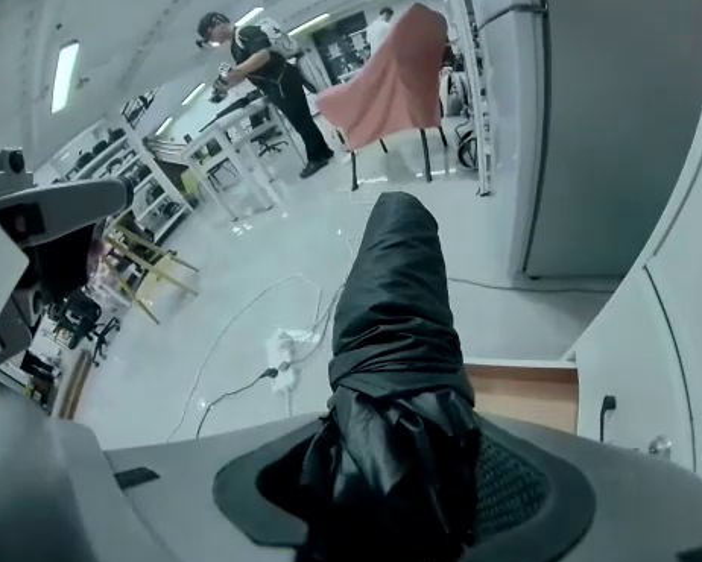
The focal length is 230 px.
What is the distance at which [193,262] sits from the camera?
2083mm

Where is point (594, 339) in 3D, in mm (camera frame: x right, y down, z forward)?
(302, 70, 182)

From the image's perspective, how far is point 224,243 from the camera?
1943 mm

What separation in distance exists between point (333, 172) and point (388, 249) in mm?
2024

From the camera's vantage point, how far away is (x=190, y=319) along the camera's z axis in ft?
4.512

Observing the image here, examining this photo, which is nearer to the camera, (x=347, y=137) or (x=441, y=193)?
(x=441, y=193)

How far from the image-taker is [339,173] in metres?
1.833

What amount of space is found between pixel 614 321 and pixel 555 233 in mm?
405

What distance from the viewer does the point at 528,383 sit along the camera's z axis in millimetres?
359

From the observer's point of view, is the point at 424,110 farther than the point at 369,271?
Yes

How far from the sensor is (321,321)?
0.859 m

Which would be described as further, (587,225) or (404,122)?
(404,122)

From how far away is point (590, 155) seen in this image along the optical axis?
0.888ft

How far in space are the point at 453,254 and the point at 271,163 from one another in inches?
141.60

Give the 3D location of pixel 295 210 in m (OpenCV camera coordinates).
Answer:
(-0.414, -0.516, 1.689)

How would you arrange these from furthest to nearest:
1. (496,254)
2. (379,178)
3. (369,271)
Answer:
(379,178)
(496,254)
(369,271)

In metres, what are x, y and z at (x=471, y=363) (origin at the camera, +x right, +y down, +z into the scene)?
(0.235, 0.165, 0.393)

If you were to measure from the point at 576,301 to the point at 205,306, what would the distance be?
5.963ft

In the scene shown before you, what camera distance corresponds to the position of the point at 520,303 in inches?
22.16

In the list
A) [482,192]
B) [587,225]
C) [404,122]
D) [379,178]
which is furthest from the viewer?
[379,178]

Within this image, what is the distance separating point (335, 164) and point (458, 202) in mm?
1427

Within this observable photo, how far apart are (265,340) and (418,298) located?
0.937m

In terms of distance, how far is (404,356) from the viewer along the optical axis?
0.091 meters
